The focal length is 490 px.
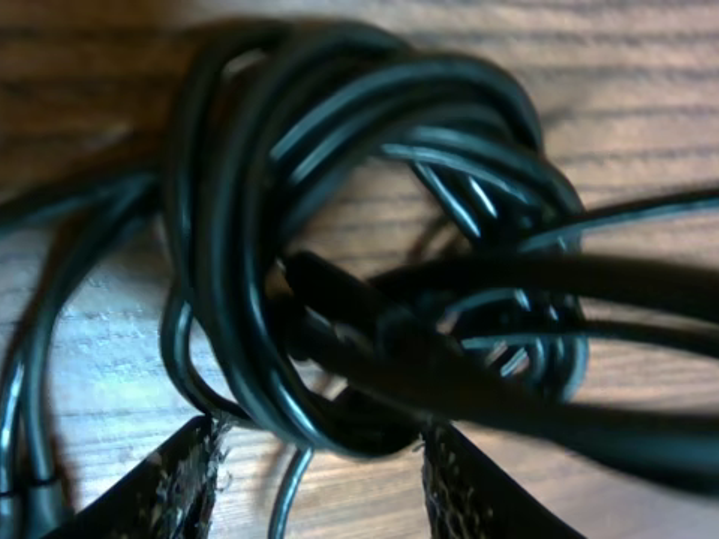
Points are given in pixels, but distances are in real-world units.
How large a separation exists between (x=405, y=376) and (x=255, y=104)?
4.7 centimetres

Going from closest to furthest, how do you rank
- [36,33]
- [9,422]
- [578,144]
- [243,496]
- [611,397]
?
1. [36,33]
2. [9,422]
3. [578,144]
4. [243,496]
5. [611,397]

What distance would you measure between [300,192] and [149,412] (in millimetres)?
68

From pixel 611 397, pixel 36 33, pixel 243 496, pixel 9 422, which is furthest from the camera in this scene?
pixel 611 397

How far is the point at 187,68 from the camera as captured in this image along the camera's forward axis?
75mm

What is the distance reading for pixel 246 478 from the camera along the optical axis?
5.44 inches

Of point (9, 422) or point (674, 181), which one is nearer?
point (9, 422)

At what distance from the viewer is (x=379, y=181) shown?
0.100 metres

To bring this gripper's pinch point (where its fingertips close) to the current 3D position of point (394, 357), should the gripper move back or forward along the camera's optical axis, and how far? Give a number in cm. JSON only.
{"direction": "back", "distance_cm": 1.7}

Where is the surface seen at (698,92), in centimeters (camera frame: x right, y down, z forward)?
(8.0, -4.2, 11.9)

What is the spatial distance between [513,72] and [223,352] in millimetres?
77

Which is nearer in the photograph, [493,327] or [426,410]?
[426,410]

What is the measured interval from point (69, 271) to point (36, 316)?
0.011 m

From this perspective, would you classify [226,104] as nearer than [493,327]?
Yes

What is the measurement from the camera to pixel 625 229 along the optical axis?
0.138 metres

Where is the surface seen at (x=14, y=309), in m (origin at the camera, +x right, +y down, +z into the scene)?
(-0.064, 0.007, 0.086)

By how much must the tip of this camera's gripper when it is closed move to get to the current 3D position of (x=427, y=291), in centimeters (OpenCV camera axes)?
(2.1, -3.0, 0.1)

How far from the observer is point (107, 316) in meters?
0.094

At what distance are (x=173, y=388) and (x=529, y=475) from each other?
0.158 metres

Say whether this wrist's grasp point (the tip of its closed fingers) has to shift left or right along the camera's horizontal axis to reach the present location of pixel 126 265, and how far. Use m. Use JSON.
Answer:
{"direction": "left", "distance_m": 0.037}

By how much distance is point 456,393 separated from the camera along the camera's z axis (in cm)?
7.1

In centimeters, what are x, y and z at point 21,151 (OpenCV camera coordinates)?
(-5.3, -1.9, 7.3)

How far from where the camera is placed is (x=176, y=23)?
71 mm

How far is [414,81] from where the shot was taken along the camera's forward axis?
0.082 m

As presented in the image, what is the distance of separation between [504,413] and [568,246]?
5.2 centimetres

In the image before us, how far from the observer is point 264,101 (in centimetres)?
7.3

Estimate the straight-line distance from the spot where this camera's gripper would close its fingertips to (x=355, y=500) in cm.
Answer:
8.5
